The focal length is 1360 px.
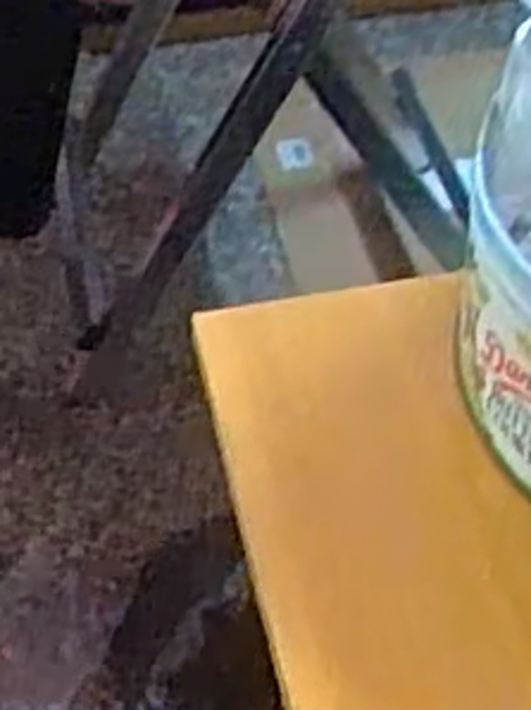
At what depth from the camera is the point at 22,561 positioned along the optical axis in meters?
1.012

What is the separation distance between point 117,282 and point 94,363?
0.226 feet

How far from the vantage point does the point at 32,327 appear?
3.761 ft

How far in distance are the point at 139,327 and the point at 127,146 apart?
0.367m

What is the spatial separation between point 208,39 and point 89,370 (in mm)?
559

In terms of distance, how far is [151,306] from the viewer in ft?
3.631

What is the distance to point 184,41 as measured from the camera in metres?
1.534

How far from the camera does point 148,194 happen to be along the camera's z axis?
131.5 cm

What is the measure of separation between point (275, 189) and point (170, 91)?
0.780ft

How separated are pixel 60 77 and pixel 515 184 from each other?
58.2 cm

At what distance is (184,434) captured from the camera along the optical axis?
3.531 ft

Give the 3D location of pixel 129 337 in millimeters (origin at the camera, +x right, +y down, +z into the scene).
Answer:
(-111, -14, 1106)

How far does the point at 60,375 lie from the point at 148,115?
427 mm

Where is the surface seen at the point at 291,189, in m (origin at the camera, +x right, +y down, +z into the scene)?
(0.024, -0.157, 1.314)

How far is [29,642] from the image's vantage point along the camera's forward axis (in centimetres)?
95.2

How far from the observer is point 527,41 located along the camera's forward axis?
367 mm

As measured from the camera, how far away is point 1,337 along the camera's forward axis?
114.4 centimetres

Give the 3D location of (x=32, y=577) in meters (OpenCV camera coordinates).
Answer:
(-0.173, 0.165, 0.995)
